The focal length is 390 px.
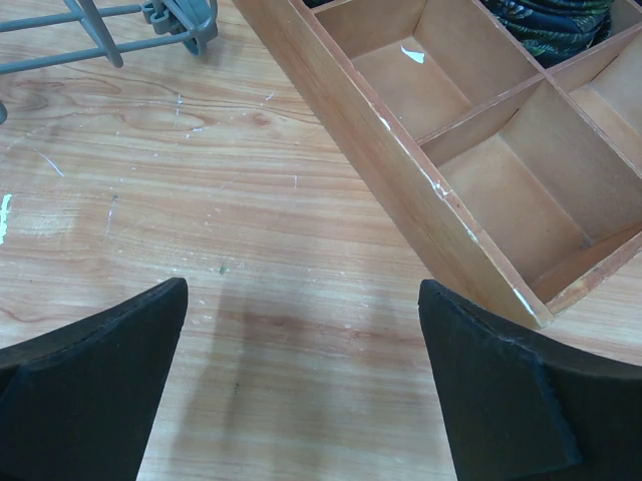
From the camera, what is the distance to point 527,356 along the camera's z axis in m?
0.08

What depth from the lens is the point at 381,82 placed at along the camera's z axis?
0.23 metres

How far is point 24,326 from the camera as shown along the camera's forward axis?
170 millimetres

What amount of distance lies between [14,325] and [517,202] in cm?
25.3

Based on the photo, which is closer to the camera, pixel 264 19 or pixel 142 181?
pixel 142 181

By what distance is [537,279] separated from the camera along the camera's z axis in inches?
7.78

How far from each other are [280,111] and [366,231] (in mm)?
86

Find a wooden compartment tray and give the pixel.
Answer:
(451, 200)

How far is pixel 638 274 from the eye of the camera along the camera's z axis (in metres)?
0.21

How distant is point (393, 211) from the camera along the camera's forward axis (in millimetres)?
199

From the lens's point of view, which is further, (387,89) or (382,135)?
(387,89)

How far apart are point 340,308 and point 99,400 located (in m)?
0.11

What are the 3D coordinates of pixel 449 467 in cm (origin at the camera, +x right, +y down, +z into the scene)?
(5.7, 9.9, 16.7)

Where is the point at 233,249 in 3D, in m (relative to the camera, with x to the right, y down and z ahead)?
(-0.042, 0.005, 0.192)

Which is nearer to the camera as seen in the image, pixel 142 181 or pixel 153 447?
pixel 153 447

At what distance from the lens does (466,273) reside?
0.17 meters

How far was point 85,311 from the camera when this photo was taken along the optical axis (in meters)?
0.17

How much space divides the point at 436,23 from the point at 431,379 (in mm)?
197
